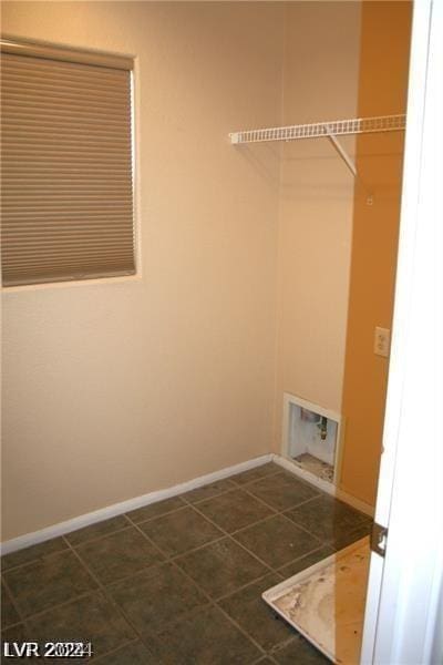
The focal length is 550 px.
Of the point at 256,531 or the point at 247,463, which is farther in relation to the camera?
the point at 247,463

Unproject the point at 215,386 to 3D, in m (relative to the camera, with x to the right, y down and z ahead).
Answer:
(-0.03, 0.28, 2.88)

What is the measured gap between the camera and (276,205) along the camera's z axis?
293 centimetres

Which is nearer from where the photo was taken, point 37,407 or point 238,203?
point 37,407

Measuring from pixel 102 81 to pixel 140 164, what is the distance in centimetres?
36

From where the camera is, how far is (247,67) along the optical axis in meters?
2.67

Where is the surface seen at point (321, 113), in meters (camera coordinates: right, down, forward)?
(0.49, -1.06, 2.65)

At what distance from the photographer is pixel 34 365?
7.48 ft

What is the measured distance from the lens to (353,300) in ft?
8.55

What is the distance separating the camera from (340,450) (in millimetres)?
2783

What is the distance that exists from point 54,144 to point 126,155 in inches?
12.8

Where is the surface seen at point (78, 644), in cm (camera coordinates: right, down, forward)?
(-50, 109, 191)

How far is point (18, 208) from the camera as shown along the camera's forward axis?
2.12 meters

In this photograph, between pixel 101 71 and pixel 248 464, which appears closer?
pixel 101 71

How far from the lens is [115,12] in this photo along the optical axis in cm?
221

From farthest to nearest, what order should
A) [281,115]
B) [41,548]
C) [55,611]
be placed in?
[281,115] > [41,548] > [55,611]

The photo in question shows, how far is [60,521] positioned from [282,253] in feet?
5.72

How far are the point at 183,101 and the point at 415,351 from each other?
2056mm

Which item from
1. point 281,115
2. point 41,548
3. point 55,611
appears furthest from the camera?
point 281,115

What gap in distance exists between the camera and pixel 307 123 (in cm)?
273

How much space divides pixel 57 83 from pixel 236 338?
146 centimetres

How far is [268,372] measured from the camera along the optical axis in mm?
3094

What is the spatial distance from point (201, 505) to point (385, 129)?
1927 mm
